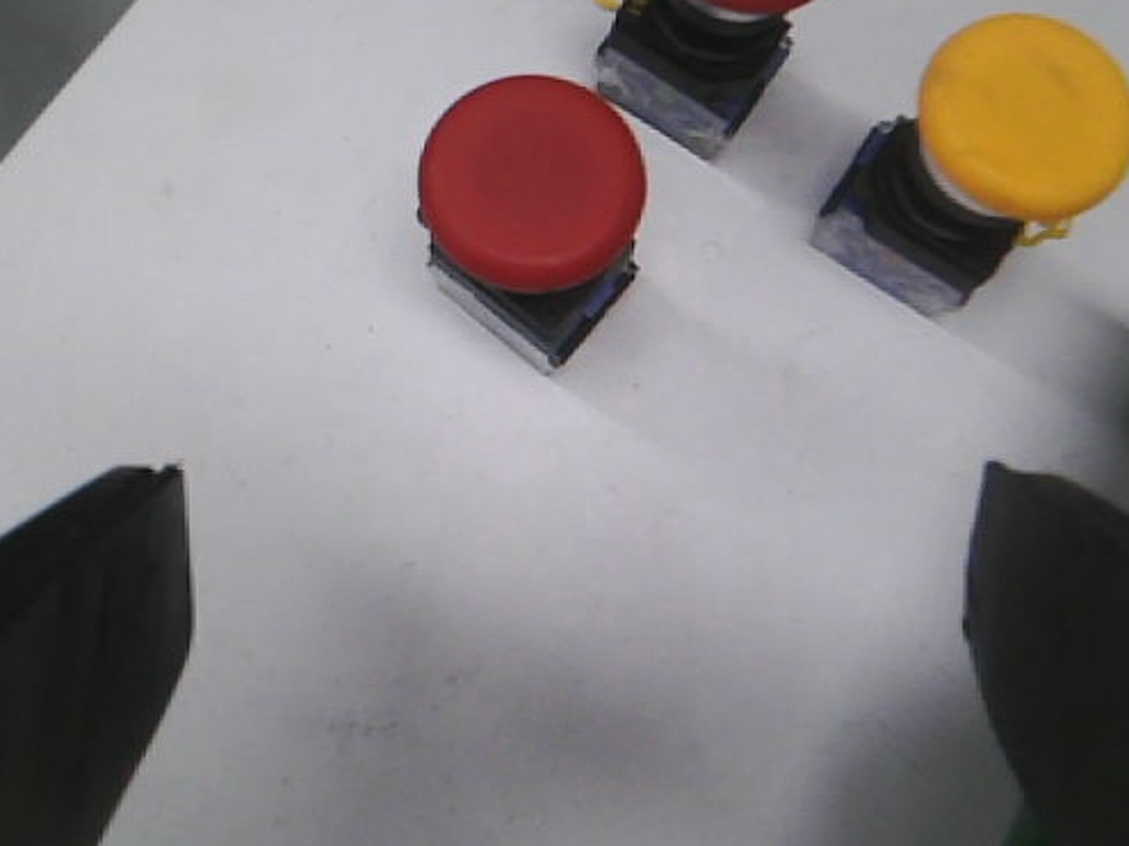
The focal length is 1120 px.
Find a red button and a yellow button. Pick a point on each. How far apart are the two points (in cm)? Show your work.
Red button: at (532, 176), depth: about 18.5 cm
Yellow button: at (1029, 108), depth: about 19.4 cm
Gap in the image plane: about 8.6 cm
Depth gap = 19.4 - 18.5 = 0.9 cm
Straight-line distance = sqrt(gap in the image plane^2 + depth gap^2) = sqrt(8.6^2 + 0.9^2) = 8.6 cm
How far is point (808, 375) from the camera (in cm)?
25.6
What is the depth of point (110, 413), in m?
0.244
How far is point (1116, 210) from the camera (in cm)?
27.0
